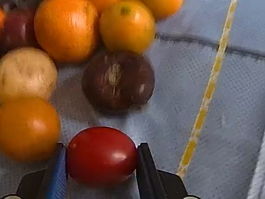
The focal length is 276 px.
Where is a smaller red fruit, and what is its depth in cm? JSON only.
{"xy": [102, 156], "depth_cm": 11.1}
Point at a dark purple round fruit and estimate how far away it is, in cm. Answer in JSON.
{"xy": [117, 80], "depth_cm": 15.1}
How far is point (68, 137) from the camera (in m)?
0.155
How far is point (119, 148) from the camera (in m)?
0.113
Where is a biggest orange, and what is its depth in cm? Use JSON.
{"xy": [66, 27], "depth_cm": 16.7}
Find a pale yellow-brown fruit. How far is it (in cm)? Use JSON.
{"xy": [24, 74], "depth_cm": 15.7}
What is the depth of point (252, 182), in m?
0.111
